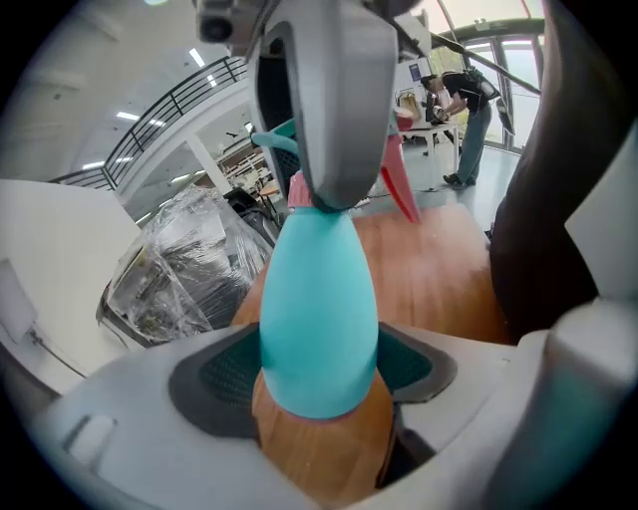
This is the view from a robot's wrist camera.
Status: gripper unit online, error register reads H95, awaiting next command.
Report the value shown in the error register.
The error register reads H95.
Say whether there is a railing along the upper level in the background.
Yes, a dark railing runs along the upper level.
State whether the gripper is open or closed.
closed around an object
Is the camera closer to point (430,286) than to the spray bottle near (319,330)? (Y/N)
N
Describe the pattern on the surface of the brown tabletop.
wood grain
